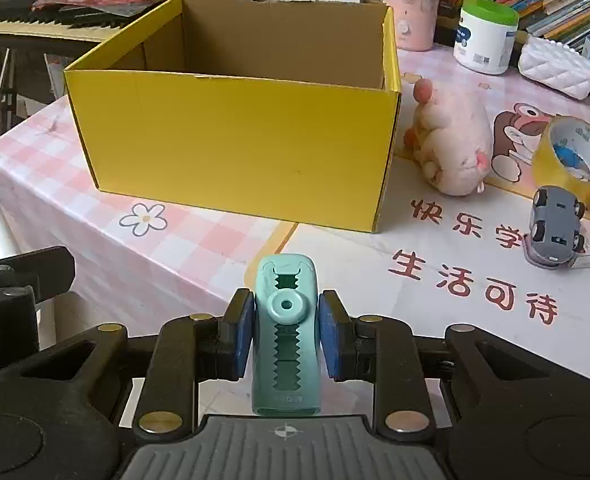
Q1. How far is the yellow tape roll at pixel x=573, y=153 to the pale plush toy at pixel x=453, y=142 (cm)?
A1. A string stretched from the yellow tape roll at pixel x=573, y=153 to the pale plush toy at pixel x=453, y=142 would measure 18.3 centimetres.

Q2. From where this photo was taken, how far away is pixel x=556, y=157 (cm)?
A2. Pixel x=556, y=157 sits 32.4 centimetres from the camera.

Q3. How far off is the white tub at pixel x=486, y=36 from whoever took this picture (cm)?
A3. The distance from the camera to the white tub at pixel x=486, y=36 is 50.3 centimetres.

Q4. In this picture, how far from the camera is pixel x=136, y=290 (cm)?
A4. From the lens, pixel x=136, y=290 is about 33.1 centimetres away.

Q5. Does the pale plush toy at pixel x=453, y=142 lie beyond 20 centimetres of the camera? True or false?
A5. true

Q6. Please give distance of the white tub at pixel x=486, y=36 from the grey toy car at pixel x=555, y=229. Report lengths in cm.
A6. A straight line from the white tub at pixel x=486, y=36 to the grey toy car at pixel x=555, y=229 would be 37.0 centimetres long.

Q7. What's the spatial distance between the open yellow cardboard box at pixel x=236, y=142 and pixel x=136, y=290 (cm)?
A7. The Euclidean distance from the open yellow cardboard box at pixel x=236, y=142 to pixel x=136, y=290 measures 15.3 centimetres.

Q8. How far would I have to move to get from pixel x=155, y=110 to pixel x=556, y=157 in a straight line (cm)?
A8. Measured in 3D, the distance from pixel x=155, y=110 to pixel x=556, y=157 is 34.1 centimetres.

